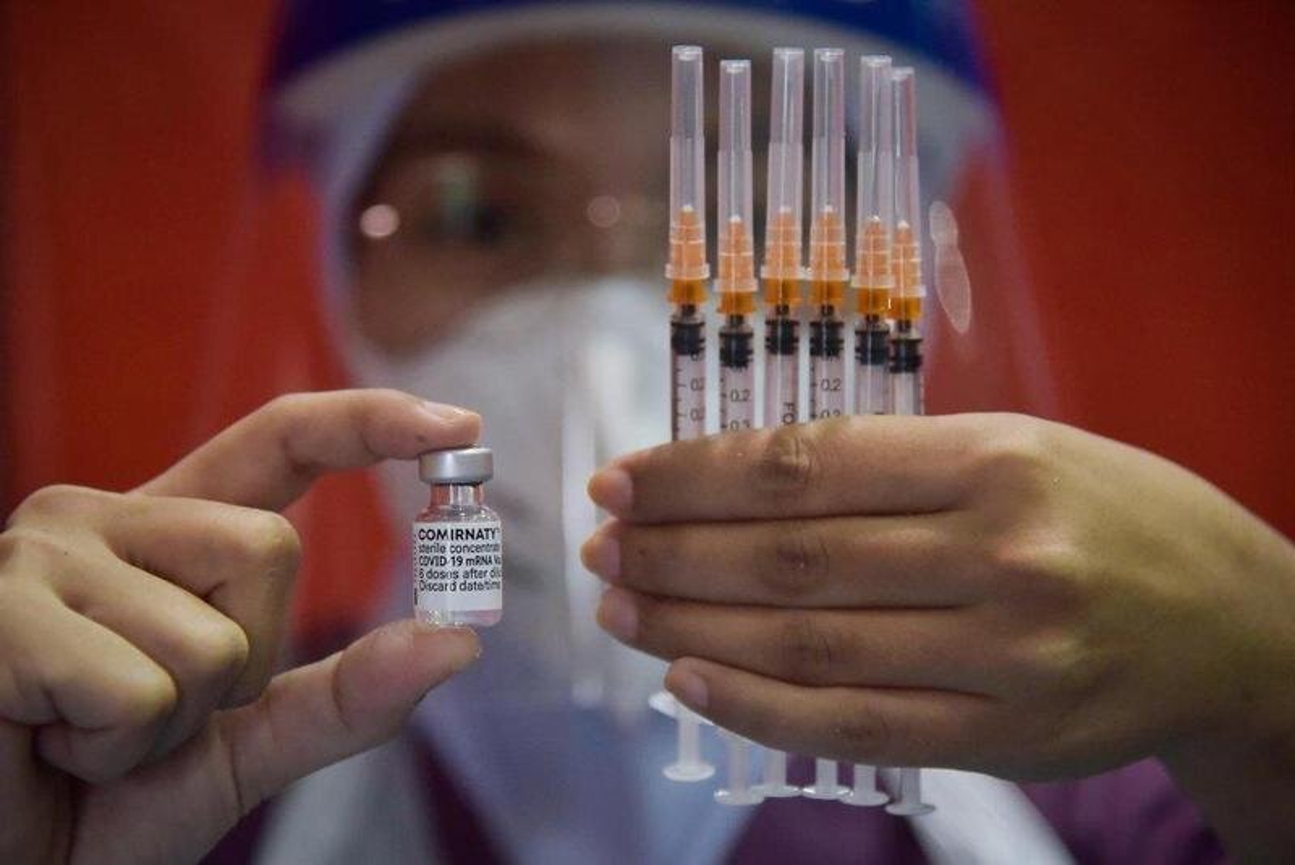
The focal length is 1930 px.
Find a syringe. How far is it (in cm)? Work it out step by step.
Pixel: (782, 282)
Opposite edges: (776, 794), (789, 49)
Size in pixels = √((789 − 776)² + (794 − 49)²) = 745 px
True size ≈ 16.3 cm
Depth = focal length × true size ÷ size in pixels = 1930 × 16.3 ÷ 745 = 42.2 cm
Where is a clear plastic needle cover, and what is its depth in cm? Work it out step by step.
Pixel: (687, 167)
Opposite edges: (687, 46), (688, 279)
Size in pixels = √((688 − 687)² + (279 − 46)²) = 233 px
True size ≈ 5.1 cm
Depth = focal length × true size ÷ size in pixels = 1930 × 5.1 ÷ 233 = 42.2 cm
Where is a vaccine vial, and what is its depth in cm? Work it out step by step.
Pixel: (458, 541)
Opposite edges: (455, 447), (460, 624)
Size in pixels = √((460 − 455)² + (624 − 447)²) = 177 px
True size ≈ 3.5 cm
Depth = focal length × true size ÷ size in pixels = 1930 × 3.5 ÷ 177 = 38.2 cm
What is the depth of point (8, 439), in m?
0.49
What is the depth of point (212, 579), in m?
0.39
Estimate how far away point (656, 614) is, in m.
0.42
